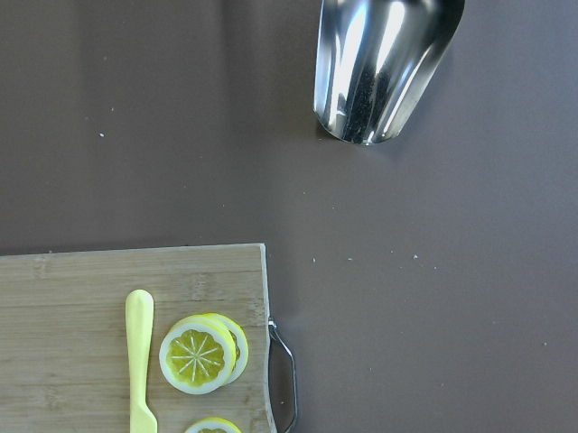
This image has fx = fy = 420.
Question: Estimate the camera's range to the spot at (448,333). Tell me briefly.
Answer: Close to 33.7 cm.

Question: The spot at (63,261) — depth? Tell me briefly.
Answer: Around 34.5 cm.

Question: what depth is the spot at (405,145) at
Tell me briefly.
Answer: I'd say 33.3 cm.

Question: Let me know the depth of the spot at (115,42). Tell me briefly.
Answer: About 35.0 cm.

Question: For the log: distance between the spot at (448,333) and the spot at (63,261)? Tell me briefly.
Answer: About 32.0 cm apart.

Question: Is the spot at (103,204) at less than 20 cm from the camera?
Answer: no

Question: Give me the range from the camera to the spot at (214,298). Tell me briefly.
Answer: Depth: 33.6 cm.

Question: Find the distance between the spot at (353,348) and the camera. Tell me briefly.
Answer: Its depth is about 34.4 cm.

